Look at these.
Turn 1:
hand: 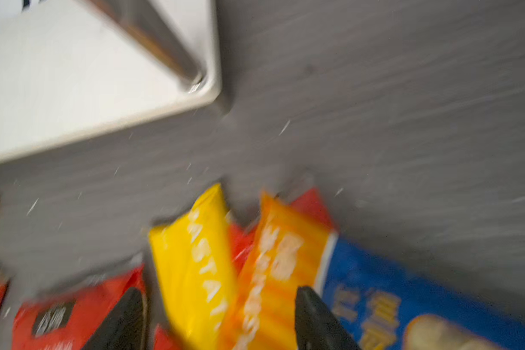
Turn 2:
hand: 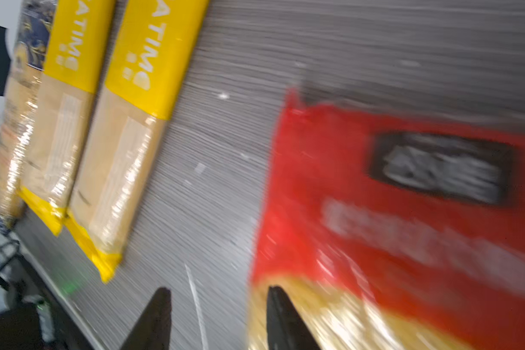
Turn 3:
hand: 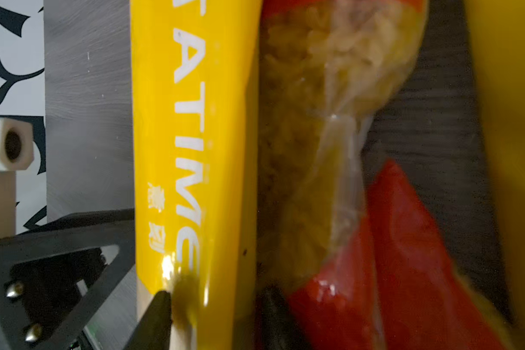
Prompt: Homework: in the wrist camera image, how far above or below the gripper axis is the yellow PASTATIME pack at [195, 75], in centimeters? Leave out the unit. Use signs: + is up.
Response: +6.5

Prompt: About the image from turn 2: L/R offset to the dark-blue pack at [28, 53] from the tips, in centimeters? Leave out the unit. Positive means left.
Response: +24.0

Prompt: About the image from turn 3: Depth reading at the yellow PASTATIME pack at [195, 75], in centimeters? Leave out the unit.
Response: 8.3

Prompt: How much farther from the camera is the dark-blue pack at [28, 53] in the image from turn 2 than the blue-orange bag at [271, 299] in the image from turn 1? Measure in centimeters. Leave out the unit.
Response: 17.0

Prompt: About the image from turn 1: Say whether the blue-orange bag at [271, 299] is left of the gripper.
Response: no

